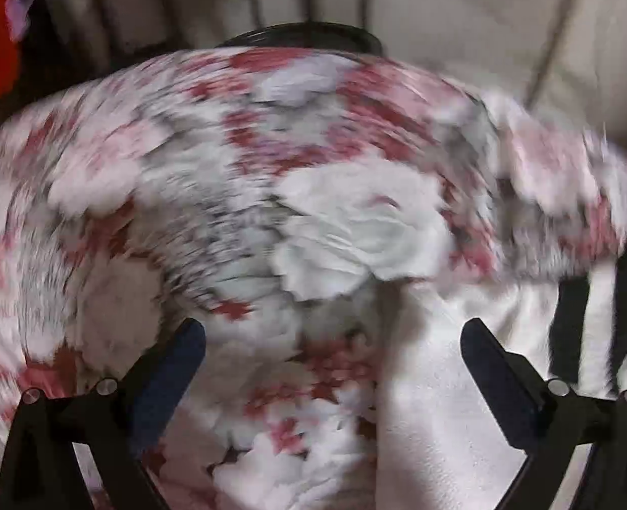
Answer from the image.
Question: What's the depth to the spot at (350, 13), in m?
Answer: 0.501 meters, roughly.

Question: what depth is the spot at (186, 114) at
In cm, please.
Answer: Roughly 17.6 centimeters.

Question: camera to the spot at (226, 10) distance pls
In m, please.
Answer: Around 0.550 meters.

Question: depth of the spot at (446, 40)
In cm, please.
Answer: Depth: 45.6 centimeters.

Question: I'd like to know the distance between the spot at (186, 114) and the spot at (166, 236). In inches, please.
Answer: About 3.4 inches, straight-line.

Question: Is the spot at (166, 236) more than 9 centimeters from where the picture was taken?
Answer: Yes.

